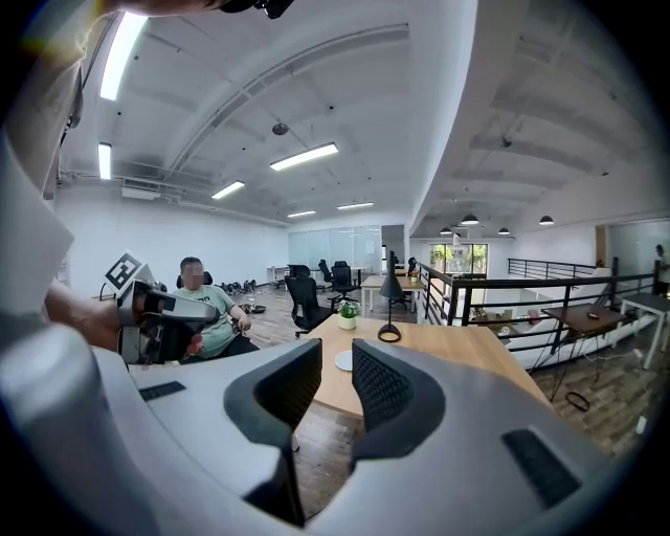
1. How much greater is the camera distance to the spot at <367, 178> than to the spot at <335, 394>? Answer in a sentence.
The spot at <367, 178> sits deeper in the scene than the spot at <335, 394>, by 13.2 ft.
2. Camera-to-spot at <248, 158> range? Answer in a sentence.
Measured from the camera, the spot at <248, 158> is 10.1 ft away.
3. need distance the spot at <330, 187> to the spot at <367, 178>
Reply in plain English.
Straight-line distance, the spot at <330, 187> to the spot at <367, 178>: 4.6 ft.
4. Depth of the spot at <330, 187> from the viewer? Answer in a sentence.
The spot at <330, 187> lies at roughly 17.1 ft from the camera.
5. Is the spot at <267, 139> or the spot at <367, 218> the nearer one? Answer in a sentence.
When the spot at <267, 139> and the spot at <367, 218> are compared by distance to the camera, the closer is the spot at <267, 139>.
6. From the spot at <367, 218>, how far is the spot at <471, 187>? Answer in a sentence.
Measured in 3D, the distance from the spot at <367, 218> to the spot at <471, 187> is 11.8 ft.
